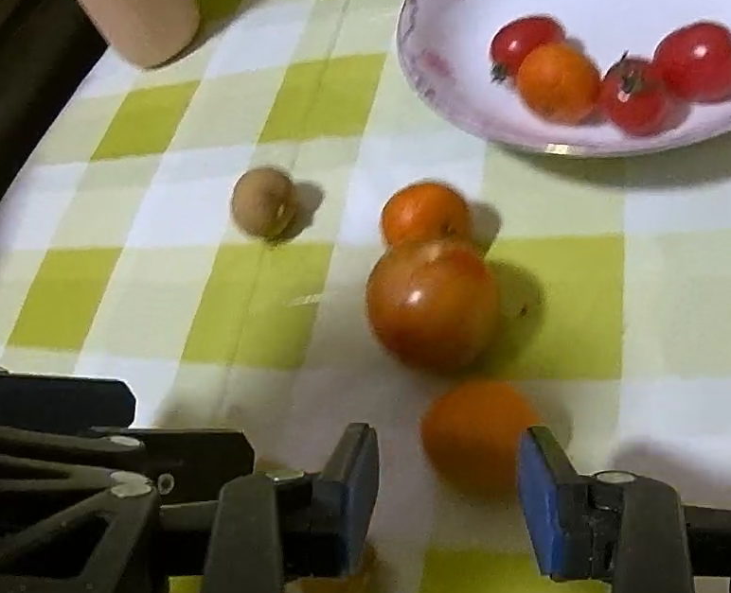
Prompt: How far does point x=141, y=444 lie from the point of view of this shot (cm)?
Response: ~16.7 cm

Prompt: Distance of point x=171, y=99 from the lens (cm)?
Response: ~37.4 cm

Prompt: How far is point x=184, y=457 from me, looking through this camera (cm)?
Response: ~17.5 cm

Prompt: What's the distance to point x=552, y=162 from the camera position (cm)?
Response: ~26.4 cm

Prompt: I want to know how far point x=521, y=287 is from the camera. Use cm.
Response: ~24.2 cm

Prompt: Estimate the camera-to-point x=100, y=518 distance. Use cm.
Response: ~8.5 cm

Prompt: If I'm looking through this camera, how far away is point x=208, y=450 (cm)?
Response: ~18.2 cm

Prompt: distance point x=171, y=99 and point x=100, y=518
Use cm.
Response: ~32.8 cm

